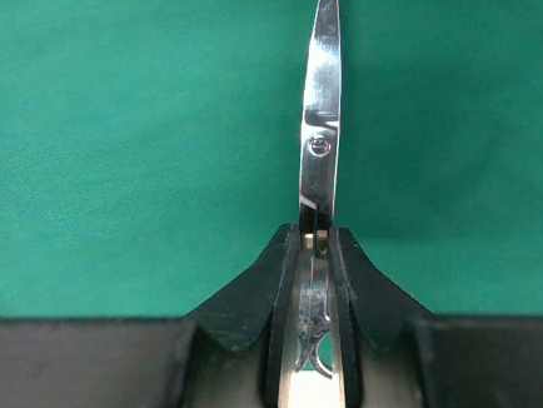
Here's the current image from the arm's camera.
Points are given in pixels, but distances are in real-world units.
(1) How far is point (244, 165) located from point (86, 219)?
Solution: 5.6 cm
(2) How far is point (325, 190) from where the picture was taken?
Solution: 13.8 cm
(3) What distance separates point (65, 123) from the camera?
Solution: 14.7 cm
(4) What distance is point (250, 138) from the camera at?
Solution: 14.5 cm
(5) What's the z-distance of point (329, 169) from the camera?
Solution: 13.6 cm
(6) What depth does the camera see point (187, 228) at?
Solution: 16.4 cm
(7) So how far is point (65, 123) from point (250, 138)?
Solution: 5.4 cm
